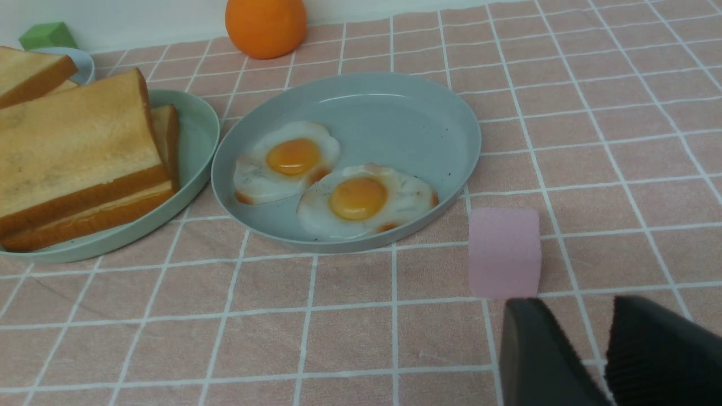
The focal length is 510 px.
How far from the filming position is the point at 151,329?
29.4 centimetres

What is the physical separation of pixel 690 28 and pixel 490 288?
32.9cm

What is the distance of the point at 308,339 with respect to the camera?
27.5 cm

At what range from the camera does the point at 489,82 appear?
424 millimetres

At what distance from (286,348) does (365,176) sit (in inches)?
5.11

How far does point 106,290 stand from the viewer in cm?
32.0

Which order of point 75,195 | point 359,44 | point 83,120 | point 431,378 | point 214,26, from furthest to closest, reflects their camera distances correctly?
point 214,26, point 359,44, point 83,120, point 75,195, point 431,378

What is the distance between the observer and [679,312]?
0.841 ft

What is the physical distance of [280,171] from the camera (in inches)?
14.43

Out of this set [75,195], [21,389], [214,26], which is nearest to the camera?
[21,389]

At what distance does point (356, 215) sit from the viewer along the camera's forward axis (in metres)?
0.323

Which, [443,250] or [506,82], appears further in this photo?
[506,82]

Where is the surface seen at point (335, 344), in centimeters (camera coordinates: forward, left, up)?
(27.0, 1.9, -7.0)

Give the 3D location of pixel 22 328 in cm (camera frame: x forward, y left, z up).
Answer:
(30.8, 20.9, -7.0)

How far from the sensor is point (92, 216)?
346mm

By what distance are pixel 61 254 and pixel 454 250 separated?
247 millimetres

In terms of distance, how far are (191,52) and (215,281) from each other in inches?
12.97

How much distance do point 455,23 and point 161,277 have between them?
0.360 meters

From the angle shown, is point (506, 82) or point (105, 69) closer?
point (506, 82)

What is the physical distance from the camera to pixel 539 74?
0.421 m

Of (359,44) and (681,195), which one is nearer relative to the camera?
(681,195)

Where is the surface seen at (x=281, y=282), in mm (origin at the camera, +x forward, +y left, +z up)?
(305, 54, -42)

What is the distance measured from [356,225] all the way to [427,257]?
49 millimetres
